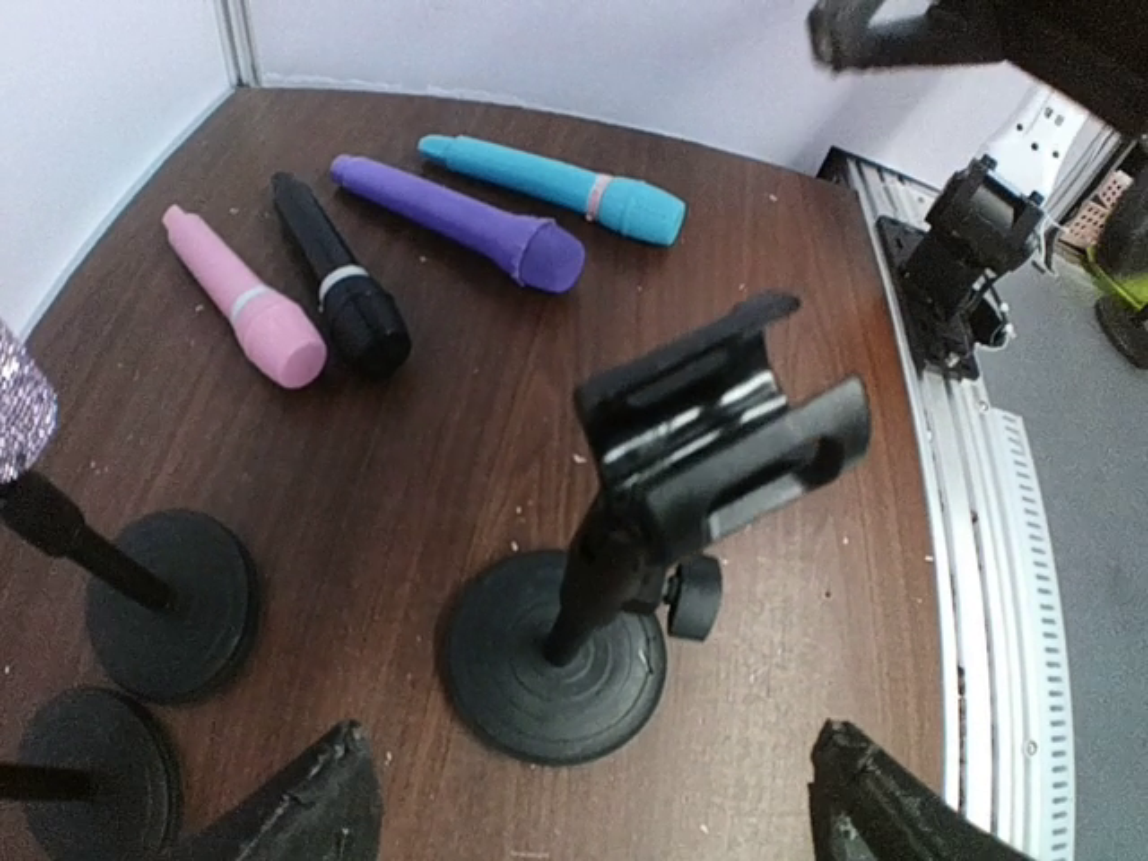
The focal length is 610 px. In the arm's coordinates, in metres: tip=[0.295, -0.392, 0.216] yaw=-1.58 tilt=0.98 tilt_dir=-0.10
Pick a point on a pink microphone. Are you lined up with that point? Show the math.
Pink microphone: at (280, 339)
Going straight down, the gripper lands at: (540, 775)
Offset right in the picture ≈ -0.167 m
Offset up in the picture ≈ 0.217 m
Picture right, in the arm's axes = (cos(yaw), sin(yaw)) = (cos(-1.58), sin(-1.58)) = (-0.009, -1.000)
Picture up, in the arm's axes = (-sin(yaw), cos(yaw)) = (1.000, -0.009)
Move = offset right · picture right + offset up · picture up = -0.167 · (-0.009, -1.000) + 0.217 · (1.000, -0.009) = (0.219, 0.165) m
Target = tip + move = (0.295, -0.392) + (0.219, 0.165) = (0.514, -0.227) m
Length of the move = √(0.219² + 0.165²) = 0.274 m
Lined up (within 0.02 m)? 0.274 ≥ 0.02, so no
